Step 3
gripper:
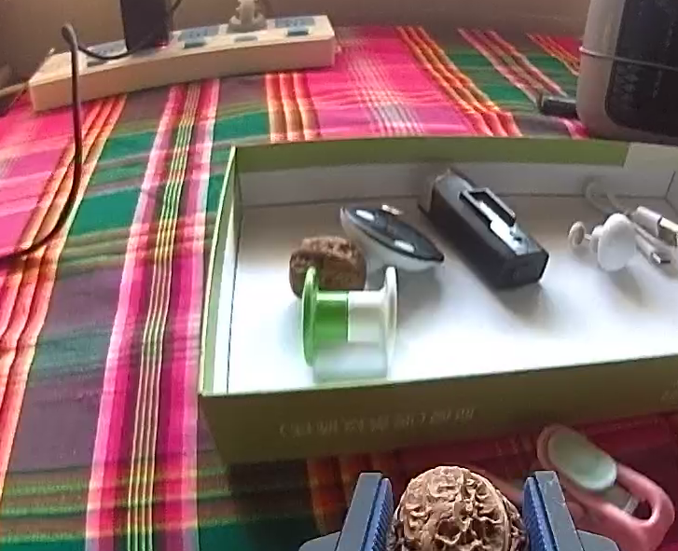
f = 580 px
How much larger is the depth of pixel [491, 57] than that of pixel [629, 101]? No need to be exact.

roughly 16 cm

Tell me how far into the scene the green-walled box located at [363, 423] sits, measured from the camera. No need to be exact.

roughly 16 cm

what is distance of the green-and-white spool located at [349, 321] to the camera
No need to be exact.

roughly 19 cm

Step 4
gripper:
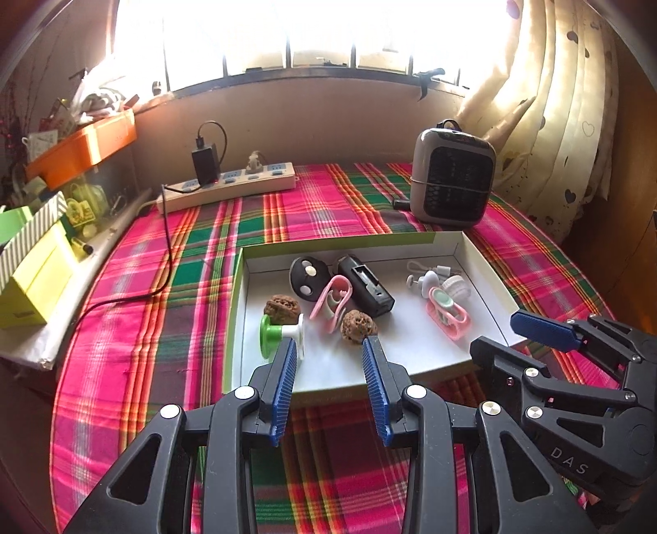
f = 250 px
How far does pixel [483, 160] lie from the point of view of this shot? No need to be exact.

roughly 25 cm

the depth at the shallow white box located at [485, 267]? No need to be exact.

roughly 22 cm

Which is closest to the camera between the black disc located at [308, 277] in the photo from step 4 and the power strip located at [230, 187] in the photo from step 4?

the black disc

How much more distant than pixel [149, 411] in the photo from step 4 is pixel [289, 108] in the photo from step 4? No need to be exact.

roughly 30 cm

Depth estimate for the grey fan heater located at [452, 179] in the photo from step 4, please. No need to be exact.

roughly 28 cm

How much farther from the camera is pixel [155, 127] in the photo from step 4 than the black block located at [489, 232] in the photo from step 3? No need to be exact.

16 cm

